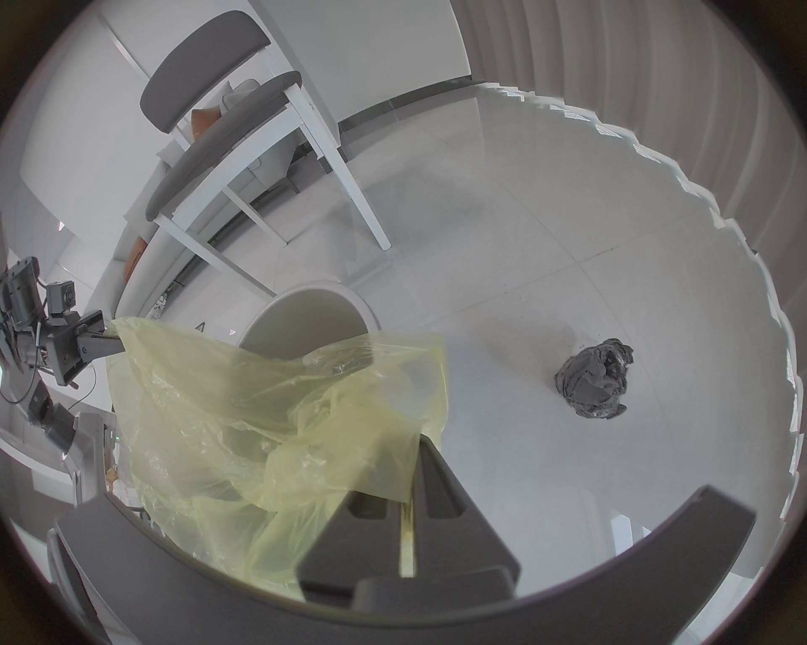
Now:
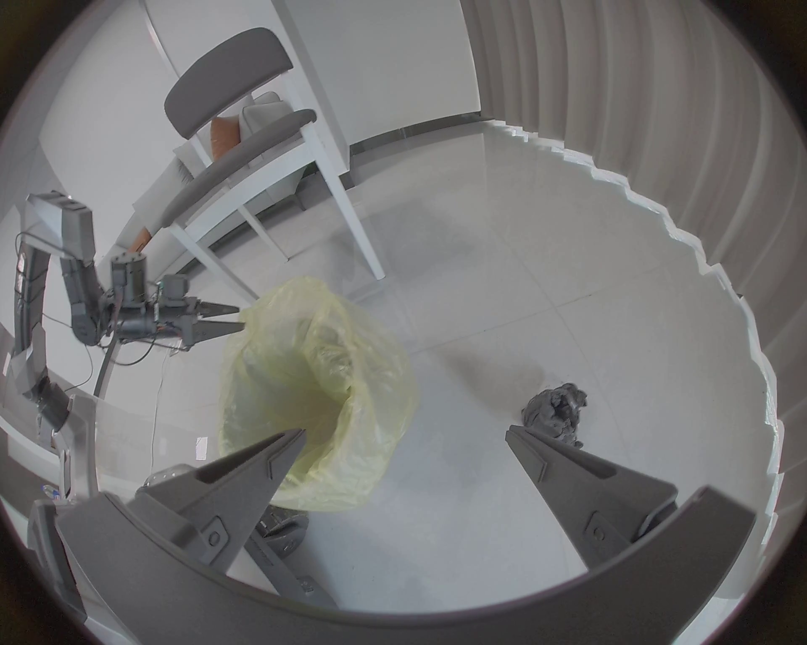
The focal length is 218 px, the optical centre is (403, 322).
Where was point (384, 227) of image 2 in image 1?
[384, 197]
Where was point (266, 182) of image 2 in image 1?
[252, 155]
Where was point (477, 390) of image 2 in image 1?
[505, 357]
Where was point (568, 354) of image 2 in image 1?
[597, 311]
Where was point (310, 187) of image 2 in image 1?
[302, 170]
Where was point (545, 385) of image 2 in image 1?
[579, 345]
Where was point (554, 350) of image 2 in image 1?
[582, 308]
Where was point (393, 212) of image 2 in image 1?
[391, 181]
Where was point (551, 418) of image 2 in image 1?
[603, 377]
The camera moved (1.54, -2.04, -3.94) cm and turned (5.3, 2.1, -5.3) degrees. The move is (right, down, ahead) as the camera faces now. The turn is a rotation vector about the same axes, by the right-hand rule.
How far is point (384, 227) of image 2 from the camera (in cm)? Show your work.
In image 1: (384, 197)
Lens distortion: too large to triangulate
Depth: about 76.0 cm
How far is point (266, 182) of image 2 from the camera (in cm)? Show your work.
In image 1: (252, 155)
Lens distortion: too large to triangulate
Depth: about 32.8 cm
